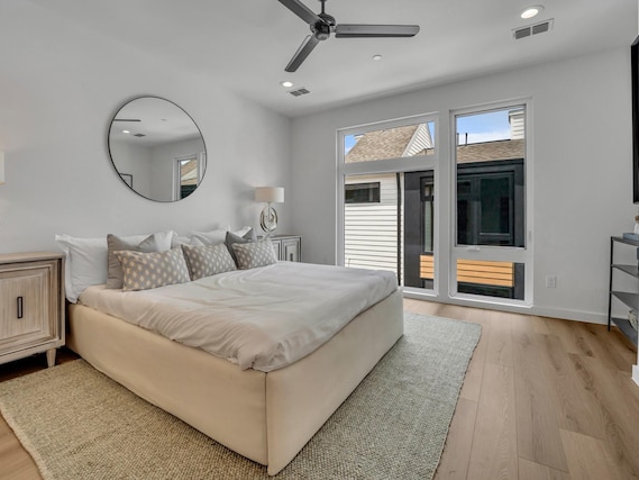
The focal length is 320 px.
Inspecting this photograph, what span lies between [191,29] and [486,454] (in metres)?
3.65

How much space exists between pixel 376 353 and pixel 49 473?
191cm

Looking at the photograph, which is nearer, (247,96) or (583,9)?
(583,9)

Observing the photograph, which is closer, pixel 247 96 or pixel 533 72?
pixel 533 72

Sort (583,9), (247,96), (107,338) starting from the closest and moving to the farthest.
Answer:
(107,338) < (583,9) < (247,96)

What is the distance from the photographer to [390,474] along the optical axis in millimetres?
1371

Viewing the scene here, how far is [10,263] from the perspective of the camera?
197 cm

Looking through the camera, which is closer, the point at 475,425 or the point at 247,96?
the point at 475,425

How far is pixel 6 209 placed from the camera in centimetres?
223

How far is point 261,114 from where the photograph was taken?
15.1 ft

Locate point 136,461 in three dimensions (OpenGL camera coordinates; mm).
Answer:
(-833, -1003, -1388)

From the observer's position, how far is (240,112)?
13.9 feet

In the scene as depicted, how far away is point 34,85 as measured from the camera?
7.76ft

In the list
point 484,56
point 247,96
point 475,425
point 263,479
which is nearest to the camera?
point 263,479

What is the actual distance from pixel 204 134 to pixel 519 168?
373 centimetres

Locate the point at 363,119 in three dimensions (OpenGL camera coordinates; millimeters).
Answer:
(623, 1745, -4612)

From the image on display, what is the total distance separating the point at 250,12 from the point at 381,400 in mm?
3016

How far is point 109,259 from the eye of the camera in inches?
96.3

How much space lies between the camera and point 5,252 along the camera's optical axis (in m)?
2.22

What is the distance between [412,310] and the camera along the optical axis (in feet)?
12.5

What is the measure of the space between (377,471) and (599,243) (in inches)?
136

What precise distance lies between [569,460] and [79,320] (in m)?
3.10

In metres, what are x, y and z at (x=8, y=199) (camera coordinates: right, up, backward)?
(-2.32, 0.30, -2.23)
